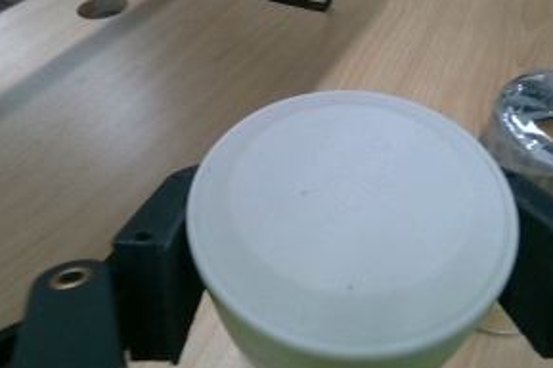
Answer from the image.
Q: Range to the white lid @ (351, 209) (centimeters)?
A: It's 7.9cm away.
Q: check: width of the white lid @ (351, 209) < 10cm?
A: Yes.
